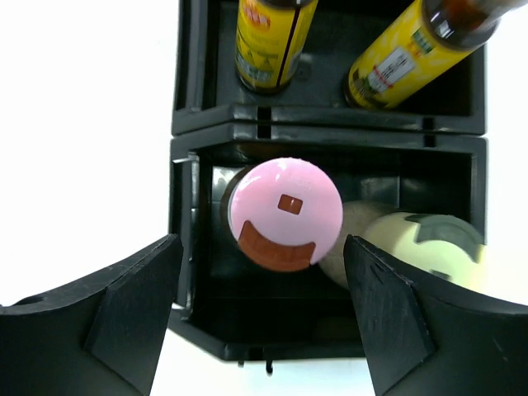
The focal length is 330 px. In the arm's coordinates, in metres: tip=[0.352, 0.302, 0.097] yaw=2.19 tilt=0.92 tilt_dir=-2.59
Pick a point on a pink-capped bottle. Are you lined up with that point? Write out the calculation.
Pink-capped bottle: pixel (286, 211)
Spot straight below the gripper: (261, 242)
Error right in the picture ≈ 0.008 m
Error up in the picture ≈ 0.014 m
Picture right, in the arm's axes = (cos(yaw), sin(yaw)) = (cos(2.19), sin(2.19)) = (-0.580, 0.814)
Picture up, in the arm's axes = (-sin(yaw), cos(yaw)) = (-0.814, -0.580)
Move = error right * picture right + error up * picture up = 0.008 * (-0.580, 0.814) + 0.014 * (-0.814, -0.580) = (-0.016, -0.002) m
Goal = tip + move = (0.352, 0.302) + (-0.016, -0.002) = (0.336, 0.300) m
Distance to move = sqrt((-0.016)^2 + (-0.002)^2) = 0.016 m
Lined up (within 0.02 m)? 0.016 < 0.02, so yes
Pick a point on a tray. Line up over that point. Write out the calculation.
Tray: pixel (205, 136)
Spot straight below the gripper: (261, 242)
Error right in the picture ≈ -0.029 m
Error up in the picture ≈ 0.056 m
Picture right, in the arm's axes = (cos(yaw), sin(yaw)) = (cos(2.19), sin(2.19)) = (-0.580, 0.814)
Picture up, in the arm's axes = (-sin(yaw), cos(yaw)) = (-0.814, -0.580)
Move = error right * picture right + error up * picture up = -0.029 * (-0.580, 0.814) + 0.056 * (-0.814, -0.580) = (-0.029, -0.056) m
Goal = tip + move = (0.352, 0.302) + (-0.029, -0.056) = (0.323, 0.246) m
Distance to move = sqrt((-0.029)^2 + (-0.056)^2) = 0.063 m
Lined up already (within 0.02 m)? 0.063 >= 0.02, so no
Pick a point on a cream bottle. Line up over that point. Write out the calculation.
Cream bottle: pixel (429, 248)
Spot straight below the gripper: (261, 242)
Error right in the picture ≈ 0.070 m
Error up in the picture ≈ -0.002 m
Picture right, in the arm's axes = (cos(yaw), sin(yaw)) = (cos(2.19), sin(2.19)) = (-0.580, 0.814)
Picture up, in the arm's axes = (-sin(yaw), cos(yaw)) = (-0.814, -0.580)
Move = error right * picture right + error up * picture up = 0.070 * (-0.580, 0.814) + (-0.002) * (-0.814, -0.580) = (-0.039, 0.058) m
Goal = tip + move = (0.352, 0.302) + (-0.039, 0.058) = (0.313, 0.360) m
Distance to move = sqrt((-0.039)^2 + 0.058^2) = 0.070 m
Lined up already (within 0.02 m)? 0.070 >= 0.02, so no
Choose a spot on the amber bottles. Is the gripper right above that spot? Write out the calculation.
Amber bottles: pixel (268, 37)
Spot straight below the gripper: (261, 242)
Error right in the picture ≈ 0.005 m
Error up in the picture ≈ 0.102 m
Picture right, in the arm's axes = (cos(yaw), sin(yaw)) = (cos(2.19), sin(2.19)) = (-0.580, 0.814)
Picture up, in the arm's axes = (-sin(yaw), cos(yaw)) = (-0.814, -0.580)
Move = error right * picture right + error up * picture up = 0.005 * (-0.580, 0.814) + 0.102 * (-0.814, -0.580) = (-0.086, -0.055) m
Goal = tip + move = (0.352, 0.302) + (-0.086, -0.055) = (0.266, 0.247) m
Distance to move = sqrt((-0.086)^2 + (-0.055)^2) = 0.102 m
Lined up (within 0.02 m)? 0.102 >= 0.02, so no
